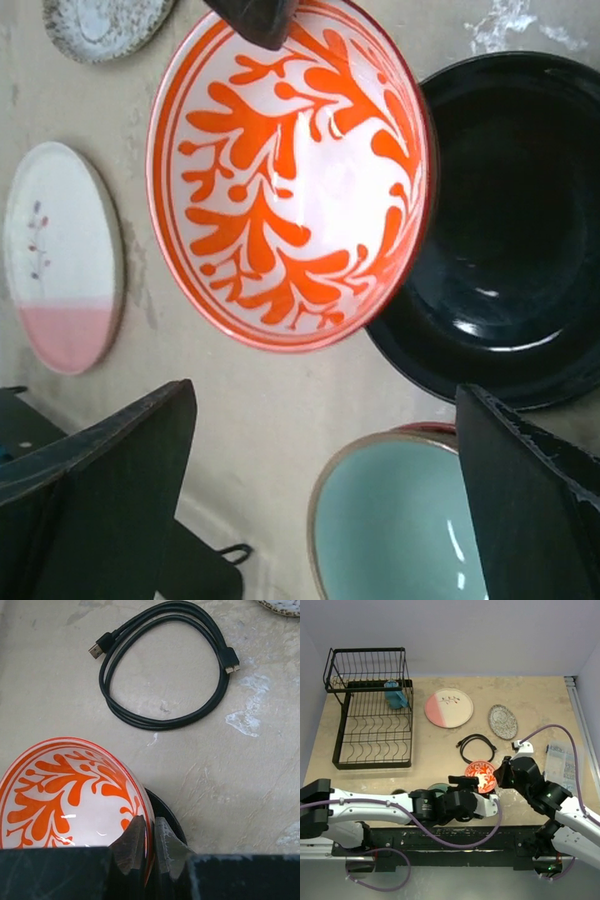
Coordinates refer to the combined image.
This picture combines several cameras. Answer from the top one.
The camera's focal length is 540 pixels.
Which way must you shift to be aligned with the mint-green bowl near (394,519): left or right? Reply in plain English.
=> Compared with the jaws, the mint-green bowl near (394,519) is off to the right.
